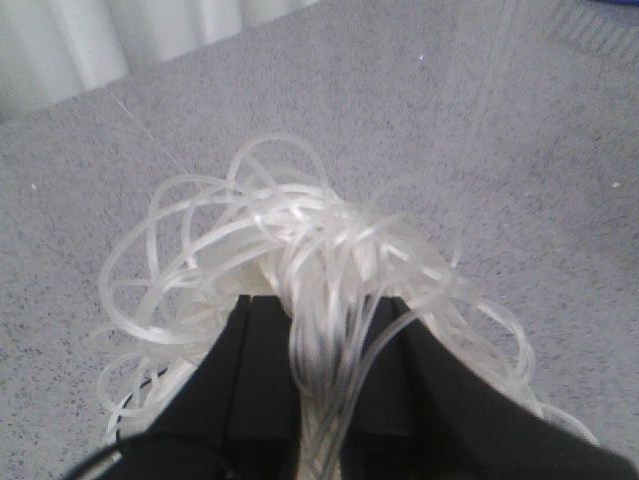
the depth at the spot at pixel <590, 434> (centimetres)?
The distance from the camera to the spot at pixel <590, 434> is 25.2 cm.
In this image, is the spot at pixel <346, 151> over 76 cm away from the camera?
Nope
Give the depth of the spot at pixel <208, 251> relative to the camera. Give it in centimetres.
Looking through the camera, the spot at pixel <208, 251> is about 18.8 cm away.
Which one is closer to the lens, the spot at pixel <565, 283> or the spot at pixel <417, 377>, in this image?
Comparing how far the spot at pixel <565, 283> and the spot at pixel <417, 377> are from the camera, the nearer is the spot at pixel <417, 377>.
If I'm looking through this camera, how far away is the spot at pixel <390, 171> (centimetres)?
Relative to the camera, the spot at pixel <390, 171> sits at a depth of 38.4 cm.
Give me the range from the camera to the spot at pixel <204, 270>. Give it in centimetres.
The spot at pixel <204, 270> is at a depth of 15.8 cm.
